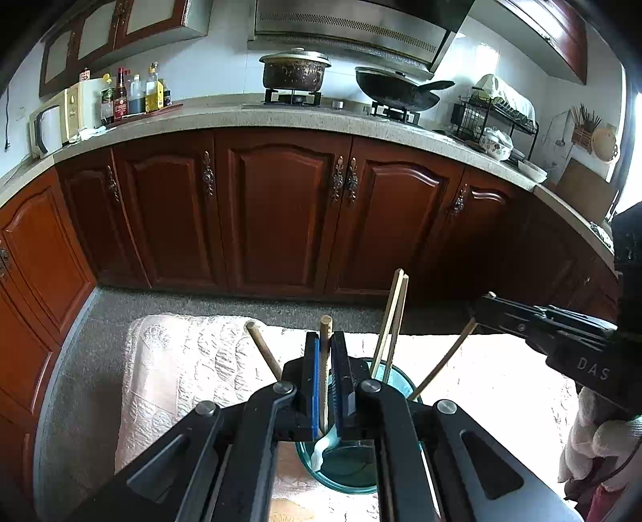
Input: In terms of distance to the camera, which is greater: the point at <468, 261> or the point at <166, 390>?
Output: the point at <468, 261>
Input: Need the camera-distance difference: the point at <497, 136> minus the point at <131, 172>. Measure in cm. A rough figure will do.
Output: roughly 22 cm
Input: What's the as-the-crow-flies distance from the point at <461, 270> to the point at <341, 78>? Measure in cm. A rough figure will do.
Output: roughly 104 cm
Input: Checking: how far is the point at <461, 270> from my camera right now? Measure in cm. A rough figure will do.
Output: roughly 96 cm
Input: Taking depth into account, what's the distance between the point at <277, 286> and the point at <468, 261>? Measure in cm. A rough figure will do.
Output: roughly 82 cm
Input: I'd like to know the distance between the point at <497, 136> and the point at <166, 390>. Measure in cm. A rough figure will do.
Output: roughly 144 cm
Input: How far is the point at <277, 286> from me, looking through this camera? Measure in cm. A rough figure will do.
Output: roughly 98 cm
Input: Depth to the point at <341, 78>, please. Measure in cm. A rough figure will do.
Output: roughly 86 cm
